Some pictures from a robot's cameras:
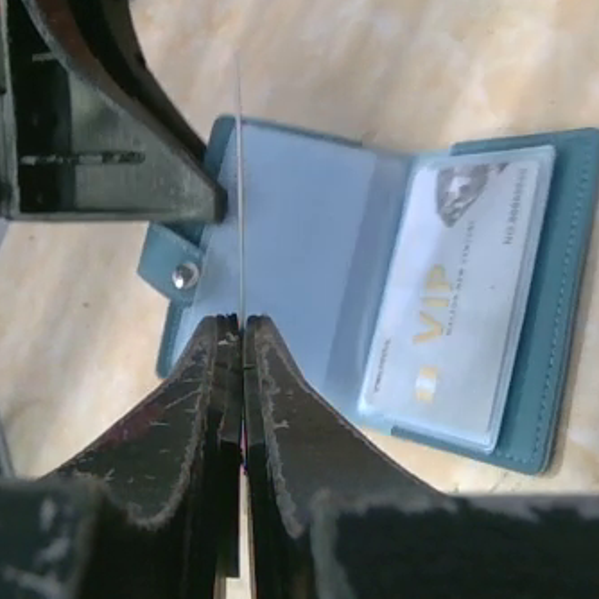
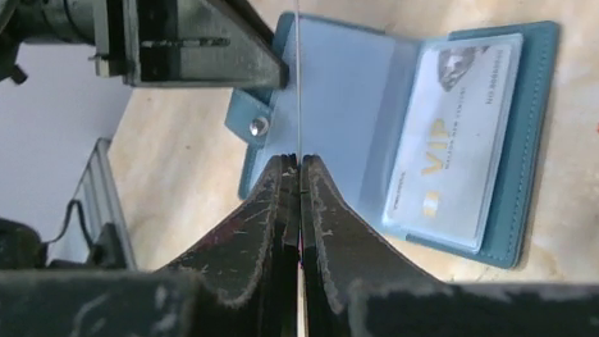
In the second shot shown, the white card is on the right.
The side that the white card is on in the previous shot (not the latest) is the right.
